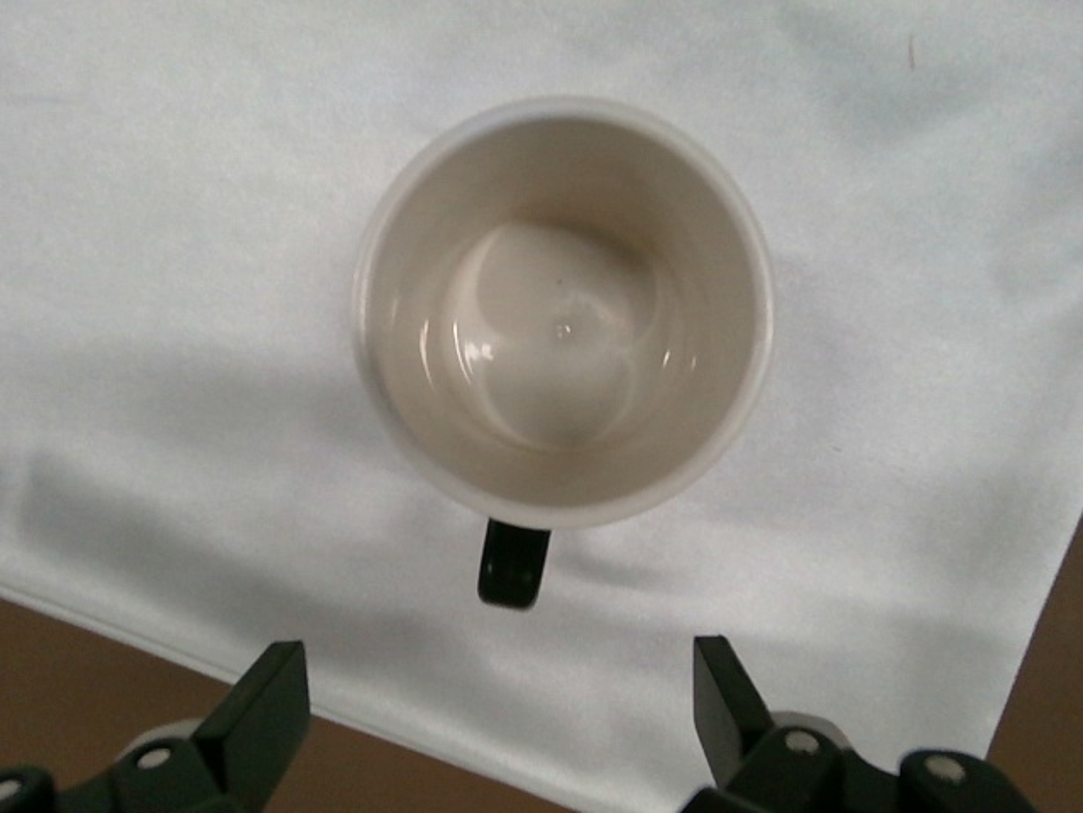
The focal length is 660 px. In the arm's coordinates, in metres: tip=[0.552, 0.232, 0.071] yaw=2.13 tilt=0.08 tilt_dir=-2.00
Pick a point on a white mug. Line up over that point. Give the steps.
White mug: at (562, 287)
Where the gripper would land: (520, 568)
Offset right in the image ≈ 0.016 m
Offset up in the image ≈ 0.099 m
Image right, in the arm's axes = (cos(yaw), sin(yaw)) = (cos(2.13), sin(2.13)) = (-0.531, 0.848)
Image up, in the arm's axes = (-sin(yaw), cos(yaw)) = (-0.848, -0.531)
Move = offset right * image right + offset up * image up = 0.016 * (-0.531, 0.848) + 0.099 * (-0.848, -0.531) = (-0.092, -0.039) m
Goal = tip + move = (0.552, 0.232) + (-0.092, -0.039) = (0.460, 0.193) m
Length of the move = sqrt((-0.092)^2 + (-0.039)^2) = 0.100 m
Already lined up (within 0.02 m)? 0.100 >= 0.02, so no
